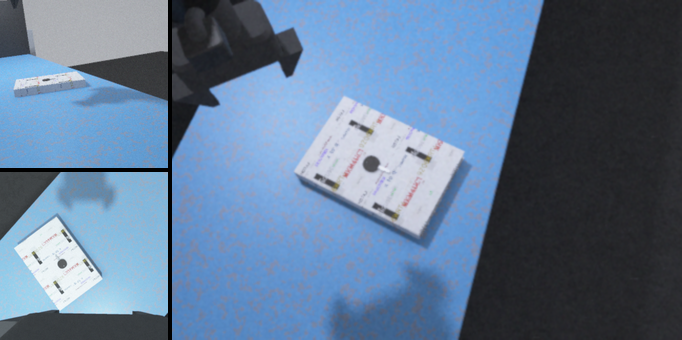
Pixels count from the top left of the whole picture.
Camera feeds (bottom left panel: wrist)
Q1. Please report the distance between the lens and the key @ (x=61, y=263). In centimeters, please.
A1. Around 39.8 cm.

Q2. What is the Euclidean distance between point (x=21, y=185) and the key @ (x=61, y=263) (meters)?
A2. 1.127 m

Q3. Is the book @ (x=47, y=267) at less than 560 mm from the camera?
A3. Yes

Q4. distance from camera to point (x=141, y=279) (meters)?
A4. Roughly 0.403 m.

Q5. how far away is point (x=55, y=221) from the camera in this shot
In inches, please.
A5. 15.9 in, roughly.

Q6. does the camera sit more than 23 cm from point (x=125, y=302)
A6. Yes

